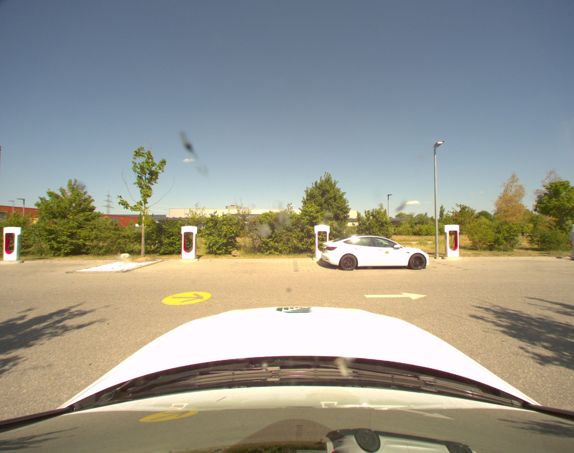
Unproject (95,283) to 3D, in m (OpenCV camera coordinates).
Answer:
(-6.05, 1.78, 6.67)

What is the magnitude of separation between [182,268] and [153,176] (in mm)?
5513

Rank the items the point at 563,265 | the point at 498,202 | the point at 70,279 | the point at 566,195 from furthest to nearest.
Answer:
the point at 498,202
the point at 566,195
the point at 563,265
the point at 70,279

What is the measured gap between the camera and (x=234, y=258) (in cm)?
1181

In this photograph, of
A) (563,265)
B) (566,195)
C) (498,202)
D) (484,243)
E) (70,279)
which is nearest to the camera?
(70,279)

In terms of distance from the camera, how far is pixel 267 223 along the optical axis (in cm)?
1392

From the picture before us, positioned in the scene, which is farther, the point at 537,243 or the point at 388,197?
the point at 388,197

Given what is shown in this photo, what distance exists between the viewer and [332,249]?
8.94m

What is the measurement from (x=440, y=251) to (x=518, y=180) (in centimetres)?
2956

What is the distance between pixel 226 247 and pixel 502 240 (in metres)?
17.3

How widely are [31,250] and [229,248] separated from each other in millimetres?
15057

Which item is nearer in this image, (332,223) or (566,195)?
(332,223)

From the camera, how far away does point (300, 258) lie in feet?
37.6

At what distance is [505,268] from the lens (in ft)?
29.2

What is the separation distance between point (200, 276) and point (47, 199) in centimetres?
1854

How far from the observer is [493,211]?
2886cm

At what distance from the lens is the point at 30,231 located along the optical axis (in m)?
13.4

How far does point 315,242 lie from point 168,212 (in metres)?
72.1

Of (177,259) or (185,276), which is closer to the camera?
(185,276)

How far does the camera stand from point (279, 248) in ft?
43.4

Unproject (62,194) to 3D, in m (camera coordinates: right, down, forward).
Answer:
(-18.24, -2.43, 17.16)

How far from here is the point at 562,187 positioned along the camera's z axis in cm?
1782

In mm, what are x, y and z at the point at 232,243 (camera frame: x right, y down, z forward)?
(-3831, 1164, 14000)
